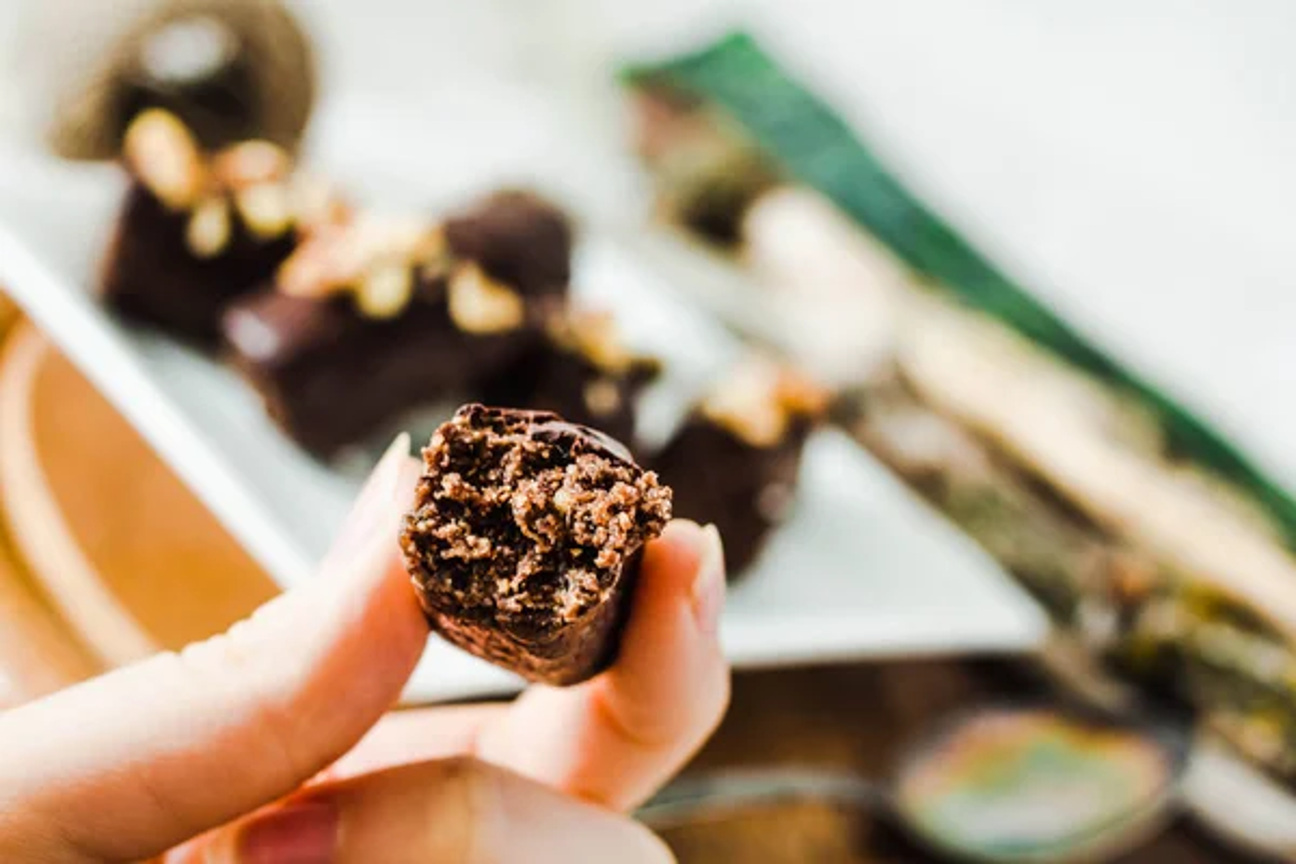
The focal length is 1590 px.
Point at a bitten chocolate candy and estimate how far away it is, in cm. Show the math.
Pixel: (530, 541)
Edge pixels: (497, 409), (567, 683)
Size in the image = √((567 - 497)² + (683 - 409)²) = 283 px
Physical size ≈ 2.6 cm
Depth = focal length × physical size / size in the image = 1590 × 2.6 / 283 = 14.6 cm
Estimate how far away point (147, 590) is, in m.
0.206
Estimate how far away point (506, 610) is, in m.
0.145
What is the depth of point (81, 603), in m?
0.200
